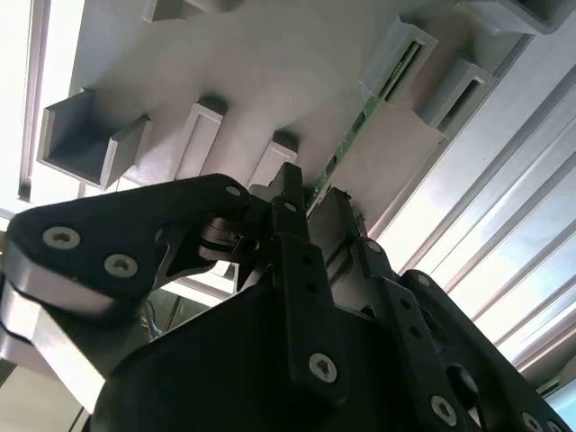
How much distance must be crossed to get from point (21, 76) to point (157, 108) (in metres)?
0.084

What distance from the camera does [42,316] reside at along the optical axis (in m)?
0.069

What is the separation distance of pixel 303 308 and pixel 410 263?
0.215 m

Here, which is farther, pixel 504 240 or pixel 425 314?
pixel 504 240

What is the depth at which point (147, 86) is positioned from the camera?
202 mm

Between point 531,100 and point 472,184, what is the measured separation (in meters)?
0.059

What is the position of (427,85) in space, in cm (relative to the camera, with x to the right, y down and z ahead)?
(7.8, -7.0, 19.6)

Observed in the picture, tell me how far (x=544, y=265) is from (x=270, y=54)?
0.821 feet

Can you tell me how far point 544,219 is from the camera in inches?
9.62

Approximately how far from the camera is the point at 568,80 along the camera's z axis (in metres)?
0.198

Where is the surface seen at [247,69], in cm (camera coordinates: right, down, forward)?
(-2.1, -7.9, 19.5)

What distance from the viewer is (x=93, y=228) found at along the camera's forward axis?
0.077 m

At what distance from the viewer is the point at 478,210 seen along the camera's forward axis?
9.59 inches

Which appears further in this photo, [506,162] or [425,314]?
[506,162]

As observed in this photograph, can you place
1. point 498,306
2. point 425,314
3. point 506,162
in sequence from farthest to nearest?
point 498,306 > point 506,162 > point 425,314

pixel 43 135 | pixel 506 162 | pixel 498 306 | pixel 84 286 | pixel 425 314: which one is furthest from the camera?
pixel 498 306

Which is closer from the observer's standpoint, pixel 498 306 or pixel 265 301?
pixel 265 301

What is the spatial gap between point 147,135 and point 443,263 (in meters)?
0.228

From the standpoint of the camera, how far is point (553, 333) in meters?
0.303

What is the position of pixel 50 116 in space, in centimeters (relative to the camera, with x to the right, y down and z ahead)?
(-11.8, -4.8, 17.6)

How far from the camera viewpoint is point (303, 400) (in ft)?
0.199

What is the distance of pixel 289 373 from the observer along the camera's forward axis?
0.062 m
